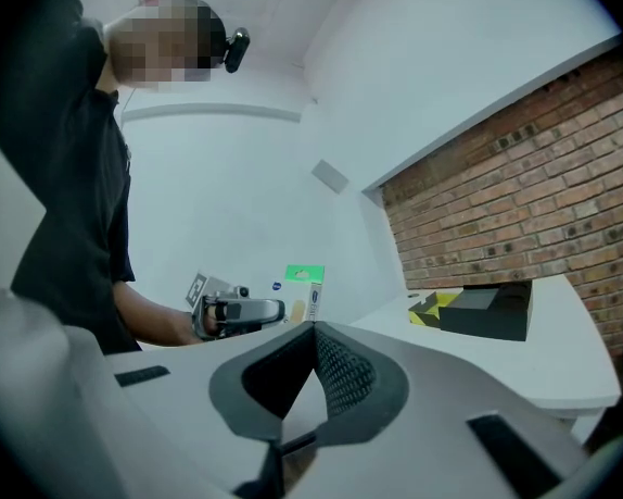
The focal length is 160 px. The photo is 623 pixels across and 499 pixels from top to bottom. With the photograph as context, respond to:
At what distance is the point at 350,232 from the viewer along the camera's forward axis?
1033 mm

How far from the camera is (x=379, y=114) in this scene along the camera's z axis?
27.67 inches

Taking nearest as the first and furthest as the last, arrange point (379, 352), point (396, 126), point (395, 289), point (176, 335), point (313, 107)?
point (379, 352) < point (176, 335) < point (396, 126) < point (395, 289) < point (313, 107)

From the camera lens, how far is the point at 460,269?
623 mm

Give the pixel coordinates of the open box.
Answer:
(474,310)

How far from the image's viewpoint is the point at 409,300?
0.745 metres

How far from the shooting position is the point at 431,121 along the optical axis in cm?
49.0

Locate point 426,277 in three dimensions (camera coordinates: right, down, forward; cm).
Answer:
(64.3, 16.3, 80.1)

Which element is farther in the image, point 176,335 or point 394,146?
point 394,146

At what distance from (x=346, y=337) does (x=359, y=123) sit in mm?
1149

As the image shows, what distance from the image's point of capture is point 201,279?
241 millimetres

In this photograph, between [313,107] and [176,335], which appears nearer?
[176,335]

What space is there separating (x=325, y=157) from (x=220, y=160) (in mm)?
626

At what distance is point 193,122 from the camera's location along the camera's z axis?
2.582 ft

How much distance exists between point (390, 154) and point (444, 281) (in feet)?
2.358

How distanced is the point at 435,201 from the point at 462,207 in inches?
5.59

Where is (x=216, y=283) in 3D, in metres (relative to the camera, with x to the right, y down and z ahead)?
(-0.154, 0.055, 0.244)

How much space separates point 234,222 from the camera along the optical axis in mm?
800
